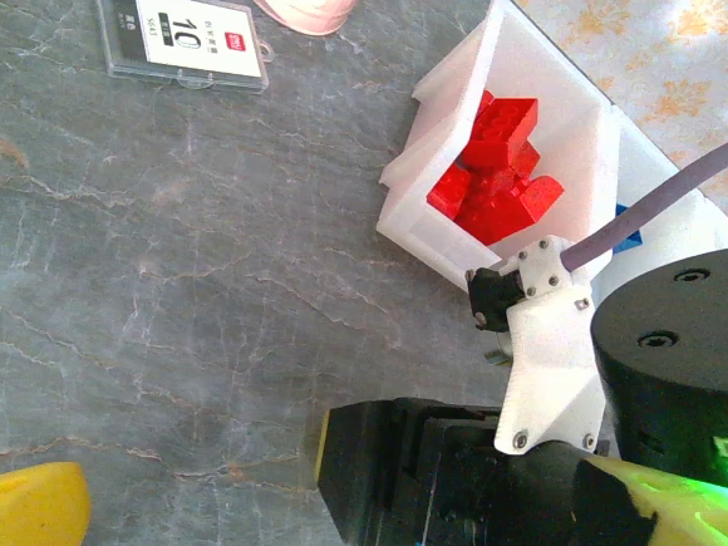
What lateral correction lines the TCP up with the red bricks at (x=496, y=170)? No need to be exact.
Right 12 centimetres

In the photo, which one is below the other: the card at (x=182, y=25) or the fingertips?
The fingertips

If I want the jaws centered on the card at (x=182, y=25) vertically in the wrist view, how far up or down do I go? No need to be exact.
Up 9 centimetres

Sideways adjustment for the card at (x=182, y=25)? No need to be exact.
Left 8 centimetres

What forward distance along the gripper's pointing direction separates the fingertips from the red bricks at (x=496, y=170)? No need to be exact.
28 centimetres

